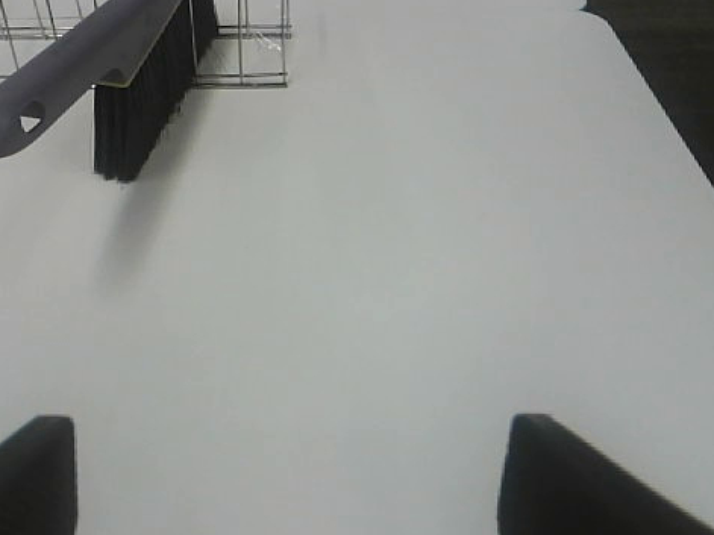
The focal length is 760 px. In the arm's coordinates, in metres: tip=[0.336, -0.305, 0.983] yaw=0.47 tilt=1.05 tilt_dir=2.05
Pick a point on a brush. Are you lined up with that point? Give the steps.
Brush: pixel (108, 53)
Where the gripper would land if lowered vertically: below the image
Gap right in the image: about -0.106 m
Gap up in the image: about 0.348 m
Image right, in the arm's axes = (cos(yaw), sin(yaw)) = (cos(0.47), sin(0.47)) = (0.892, 0.453)
Image up, in the arm's axes = (-sin(yaw), cos(yaw)) = (-0.453, 0.892)
Move = gap right * image right + gap up * image up = -0.106 * (0.892, 0.453) + 0.348 * (-0.453, 0.892) = (-0.252, 0.262) m
New position = tip + move = (0.336, -0.305) + (-0.252, 0.262) = (0.084, -0.043) m
Distance to move = sqrt((-0.252)^2 + 0.262^2) = 0.364 m
Lined up (within 0.02 m)? 0.364 >= 0.02, so no
